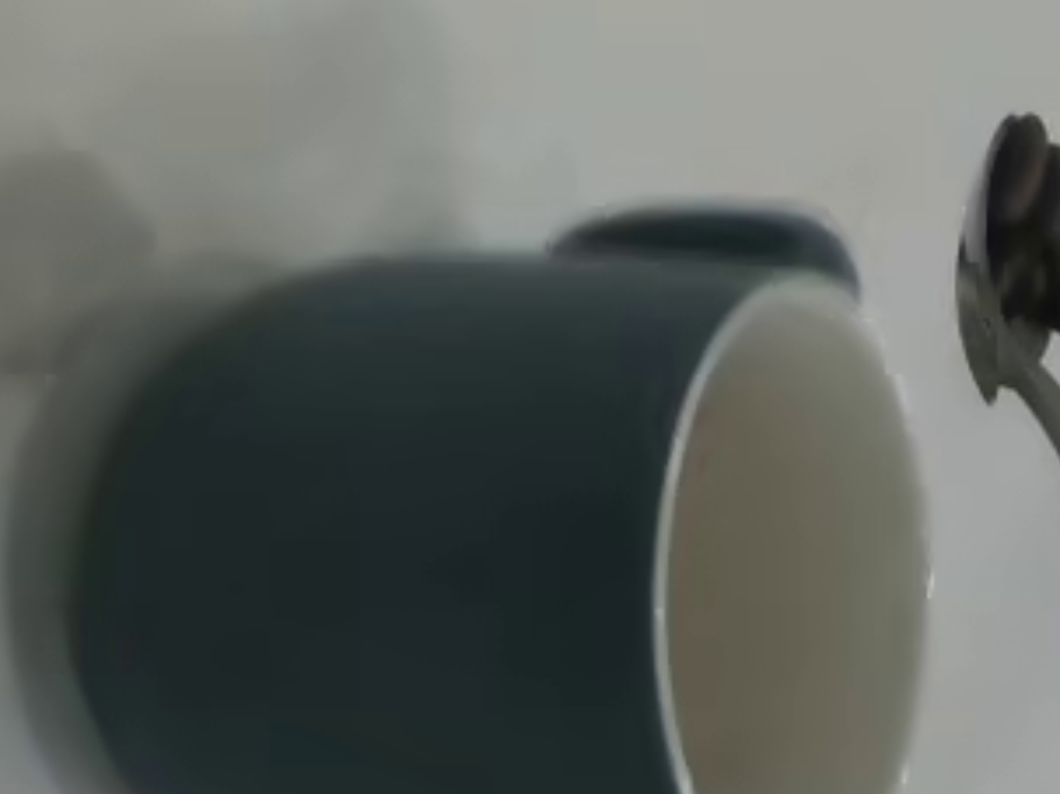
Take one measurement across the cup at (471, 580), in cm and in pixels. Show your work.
True size ≈ 11.4 cm
Edge pixels: (70, 608), (925, 549)
Size in the image = √((925 − 70)² + (608 − 549)²) = 857 px
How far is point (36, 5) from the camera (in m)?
0.281
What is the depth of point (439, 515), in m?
0.246
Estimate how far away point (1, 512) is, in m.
0.277
